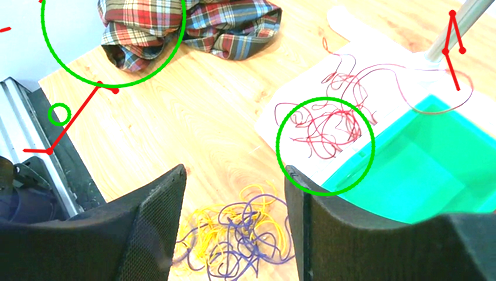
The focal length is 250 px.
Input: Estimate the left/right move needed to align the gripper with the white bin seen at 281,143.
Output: right by 0.052 metres
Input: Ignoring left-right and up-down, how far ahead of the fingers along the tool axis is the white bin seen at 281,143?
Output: 0.128 metres
